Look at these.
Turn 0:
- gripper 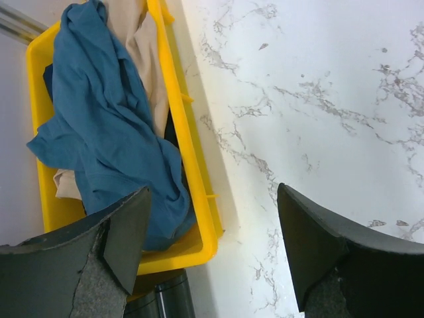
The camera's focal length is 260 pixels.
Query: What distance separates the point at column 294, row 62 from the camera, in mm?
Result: about 294 mm
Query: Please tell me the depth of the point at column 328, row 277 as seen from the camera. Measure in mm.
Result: about 83 mm
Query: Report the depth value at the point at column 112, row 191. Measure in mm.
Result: about 284 mm
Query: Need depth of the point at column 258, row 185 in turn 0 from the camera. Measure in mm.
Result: about 297 mm
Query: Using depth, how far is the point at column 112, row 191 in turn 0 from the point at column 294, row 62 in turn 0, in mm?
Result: about 250 mm
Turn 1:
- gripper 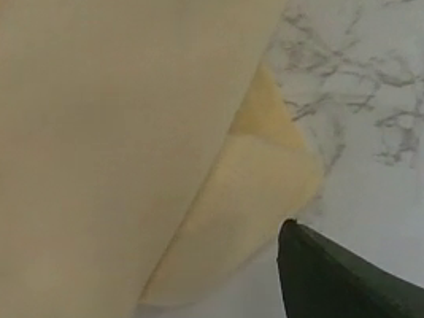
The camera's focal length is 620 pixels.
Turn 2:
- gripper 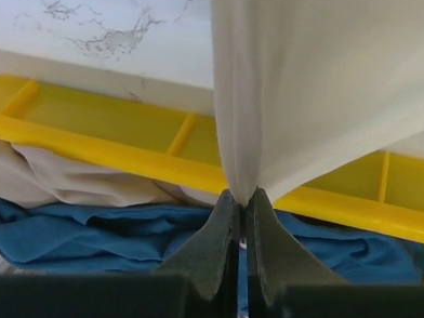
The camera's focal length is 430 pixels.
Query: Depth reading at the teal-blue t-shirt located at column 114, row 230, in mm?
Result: about 285 mm
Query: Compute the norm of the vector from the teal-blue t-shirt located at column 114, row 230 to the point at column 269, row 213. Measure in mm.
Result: about 191 mm
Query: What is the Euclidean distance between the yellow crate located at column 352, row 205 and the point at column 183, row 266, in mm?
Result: about 153 mm
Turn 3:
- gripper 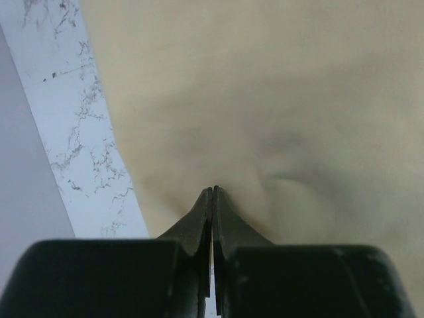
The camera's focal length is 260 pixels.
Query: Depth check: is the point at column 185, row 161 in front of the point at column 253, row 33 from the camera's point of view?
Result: no
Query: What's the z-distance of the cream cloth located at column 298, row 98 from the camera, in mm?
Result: about 111 mm
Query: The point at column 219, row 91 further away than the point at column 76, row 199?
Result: no
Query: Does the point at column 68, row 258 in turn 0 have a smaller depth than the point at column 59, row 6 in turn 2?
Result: yes
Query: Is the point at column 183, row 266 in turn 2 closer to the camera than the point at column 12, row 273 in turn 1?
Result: yes
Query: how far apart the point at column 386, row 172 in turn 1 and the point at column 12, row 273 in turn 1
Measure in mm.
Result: about 113 mm
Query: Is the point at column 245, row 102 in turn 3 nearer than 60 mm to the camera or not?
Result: no
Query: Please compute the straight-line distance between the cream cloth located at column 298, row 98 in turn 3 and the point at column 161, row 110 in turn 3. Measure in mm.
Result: about 74 mm
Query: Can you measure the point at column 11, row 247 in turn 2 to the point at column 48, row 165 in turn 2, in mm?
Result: about 80 mm
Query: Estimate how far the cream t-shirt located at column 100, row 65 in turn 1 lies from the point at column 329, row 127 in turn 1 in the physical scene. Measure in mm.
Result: about 70 mm
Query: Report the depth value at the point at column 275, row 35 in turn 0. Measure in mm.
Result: about 306 mm
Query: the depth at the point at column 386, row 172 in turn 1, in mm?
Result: about 185 mm
